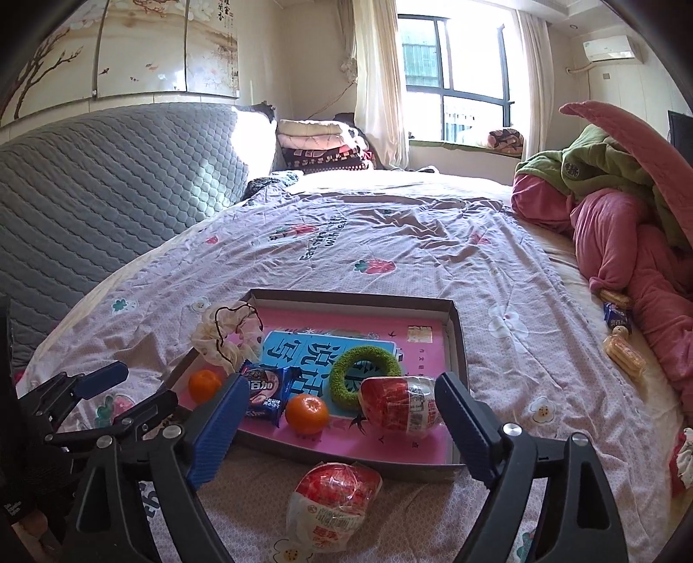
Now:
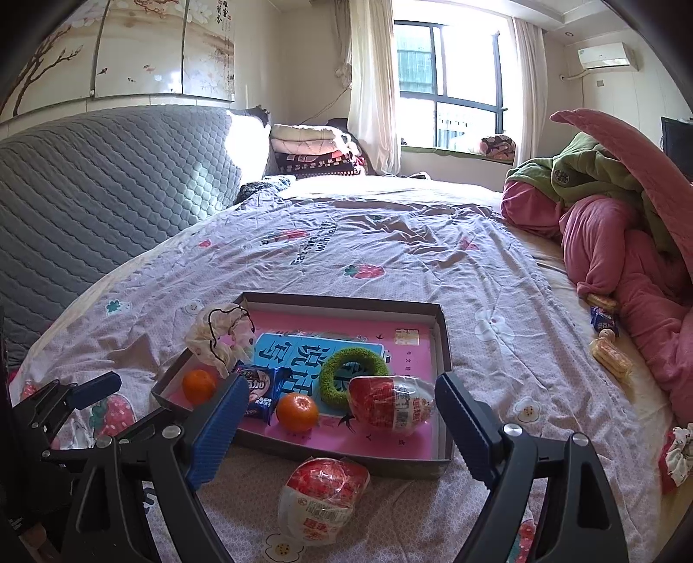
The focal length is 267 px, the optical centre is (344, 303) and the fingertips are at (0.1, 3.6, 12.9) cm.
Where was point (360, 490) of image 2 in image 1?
[372, 495]
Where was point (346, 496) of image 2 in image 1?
[357, 504]
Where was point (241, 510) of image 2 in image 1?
[249, 515]
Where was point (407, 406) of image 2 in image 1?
[421, 409]
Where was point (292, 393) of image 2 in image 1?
[301, 394]
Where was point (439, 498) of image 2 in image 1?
[453, 502]
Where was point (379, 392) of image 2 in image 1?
[393, 394]
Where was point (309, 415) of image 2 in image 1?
[319, 417]
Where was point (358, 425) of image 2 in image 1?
[370, 427]
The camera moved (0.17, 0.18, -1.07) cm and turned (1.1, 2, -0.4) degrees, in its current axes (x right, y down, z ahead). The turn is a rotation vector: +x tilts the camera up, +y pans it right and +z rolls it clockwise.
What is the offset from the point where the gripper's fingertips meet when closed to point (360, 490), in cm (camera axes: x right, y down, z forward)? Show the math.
In image 1: (372, 495)
Lens distortion: too large to triangulate
Estimated depth ≈ 15.9 cm
Right of the camera ≈ 1.2 cm
Down from the camera ≈ 13.6 cm
From the fingertips = (right, down, depth) − fingertips = (1.2, 13.6, 15.9) − (0.1, 3.6, 12.9) = (1.1, 10.0, 3.0) cm
Between the fingers? no
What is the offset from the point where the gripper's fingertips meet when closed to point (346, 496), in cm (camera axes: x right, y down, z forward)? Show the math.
In image 1: (357, 504)
Lens distortion: too large to triangulate
Estimated depth ≈ 14.1 cm
Right of the camera ≈ 0.1 cm
Down from the camera ≈ 12.7 cm
From the fingertips = (right, down, depth) − fingertips = (0.1, 12.7, 14.1) − (0.1, 3.6, 12.9) = (0.0, 9.1, 1.2) cm
Between the fingers? no
